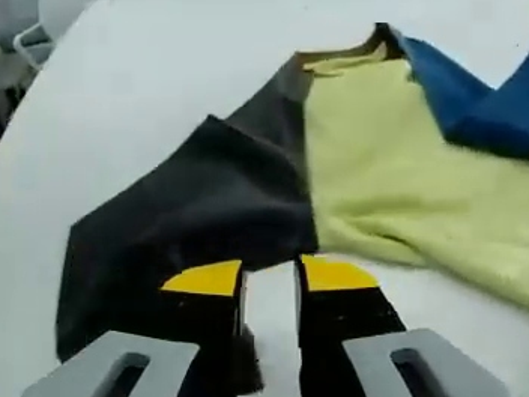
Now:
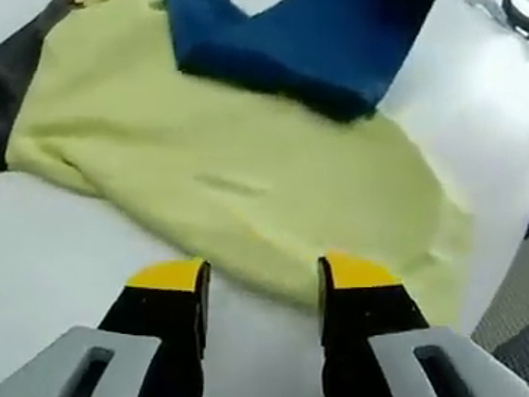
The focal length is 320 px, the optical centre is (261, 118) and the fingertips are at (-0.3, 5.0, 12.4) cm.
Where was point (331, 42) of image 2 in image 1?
out of view
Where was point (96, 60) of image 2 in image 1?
[368, 133]
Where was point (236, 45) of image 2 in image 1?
[492, 120]
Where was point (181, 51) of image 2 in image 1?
[445, 126]
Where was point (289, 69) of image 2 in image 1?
out of view
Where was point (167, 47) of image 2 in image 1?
[430, 120]
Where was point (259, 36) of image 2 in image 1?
[505, 110]
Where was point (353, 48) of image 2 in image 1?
out of view
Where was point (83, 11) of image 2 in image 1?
[328, 80]
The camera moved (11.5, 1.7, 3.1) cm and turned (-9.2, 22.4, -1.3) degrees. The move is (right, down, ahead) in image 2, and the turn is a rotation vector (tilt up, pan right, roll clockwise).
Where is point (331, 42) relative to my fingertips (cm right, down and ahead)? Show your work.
Same point in image 1: out of view, so can't triangulate
Depth by eye ≈ 23.6 cm
Right of the camera ≈ 5.3 cm
Down from the camera ≈ -5.8 cm
From the fingertips = (right, down, depth) - fingertips = (5.3, -5.8, 23.6) - (-0.3, 5.0, 12.4) = (5.6, -10.8, 11.2) cm
Between the fingers? no
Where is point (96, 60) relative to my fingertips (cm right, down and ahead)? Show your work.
Same point in image 1: (368, 133)
Lens distortion: too large to triangulate
Depth by eye ≈ 22.6 cm
Right of the camera ≈ -13.0 cm
Down from the camera ≈ -4.6 cm
From the fingertips = (right, down, depth) - fingertips = (-13.0, -4.6, 22.6) - (-0.3, 5.0, 12.4) = (-12.7, -9.6, 10.2) cm
Between the fingers? no
